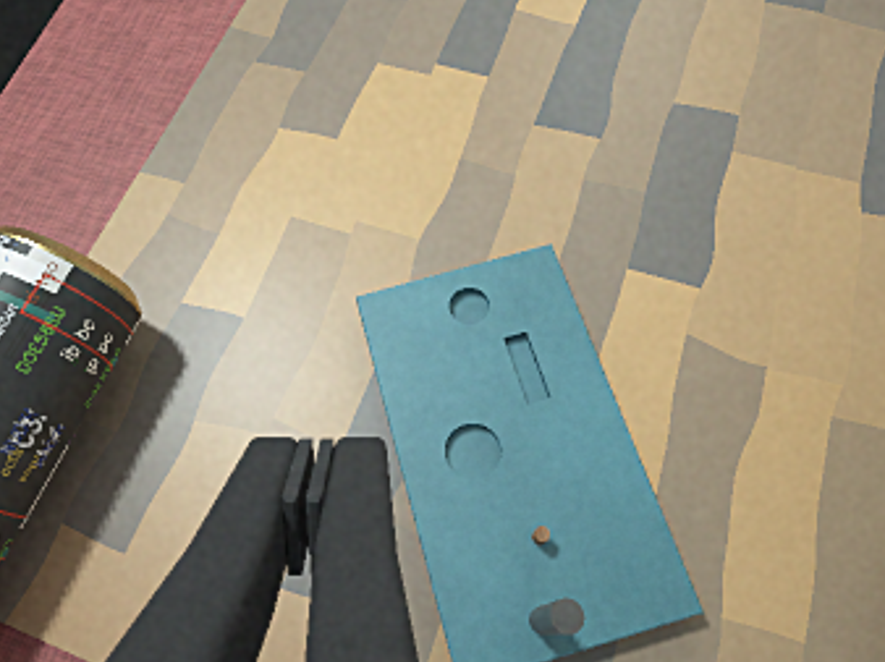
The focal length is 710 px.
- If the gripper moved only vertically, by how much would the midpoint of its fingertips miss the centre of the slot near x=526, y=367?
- 6.9 cm
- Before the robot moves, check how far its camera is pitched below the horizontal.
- 67°
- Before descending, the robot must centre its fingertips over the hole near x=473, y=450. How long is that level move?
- 3.8 cm
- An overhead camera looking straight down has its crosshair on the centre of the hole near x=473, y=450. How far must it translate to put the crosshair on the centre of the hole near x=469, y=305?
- 4.8 cm
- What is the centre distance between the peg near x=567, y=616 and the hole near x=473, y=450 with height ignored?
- 4.9 cm
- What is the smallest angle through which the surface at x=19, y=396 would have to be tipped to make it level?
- 53°
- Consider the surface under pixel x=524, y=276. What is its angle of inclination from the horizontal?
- 0°
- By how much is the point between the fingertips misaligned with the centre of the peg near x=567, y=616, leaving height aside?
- 4.5 cm
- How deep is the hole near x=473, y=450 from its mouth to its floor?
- 0.4 cm
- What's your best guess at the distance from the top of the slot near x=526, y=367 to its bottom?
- 0.4 cm
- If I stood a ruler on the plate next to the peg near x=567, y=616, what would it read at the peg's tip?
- 5.2 cm
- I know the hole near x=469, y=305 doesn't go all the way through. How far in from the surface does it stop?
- 0.4 cm
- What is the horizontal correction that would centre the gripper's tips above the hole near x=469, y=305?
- 8.1 cm
